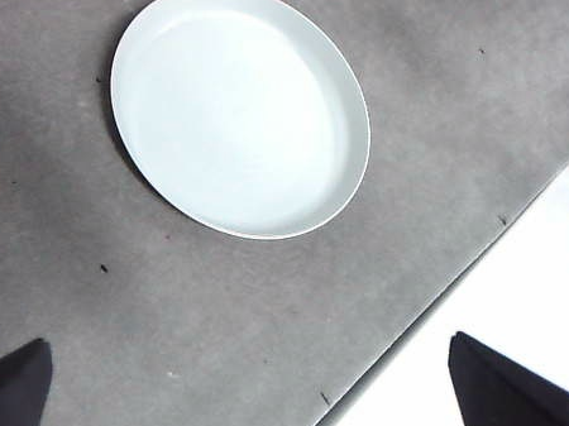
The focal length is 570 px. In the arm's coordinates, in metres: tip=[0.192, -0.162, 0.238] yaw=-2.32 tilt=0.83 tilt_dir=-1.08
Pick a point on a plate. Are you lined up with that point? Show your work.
Plate: at (239, 109)
Going straight down, the gripper lands at: (120, 422)
Gap right in the picture ≈ 0.062 m
Gap up in the picture ≈ 0.205 m
Picture right, in the arm's axes = (cos(yaw), sin(yaw)) = (cos(-2.32), sin(-2.32)) = (-0.681, -0.732)
Picture up, in the arm's axes = (-sin(yaw), cos(yaw)) = (0.732, -0.681)
Move = gap right · picture right + gap up · picture up = 0.062 · (-0.681, -0.732) + 0.205 · (0.732, -0.681) = (0.108, -0.185) m
New position = tip + move = (0.192, -0.162) + (0.108, -0.185) = (0.300, -0.347) m
Length of the move = √(0.108² + (-0.185)²) = 0.214 m
Lined up (within 0.02 m)? 0.214 ≥ 0.02, so no
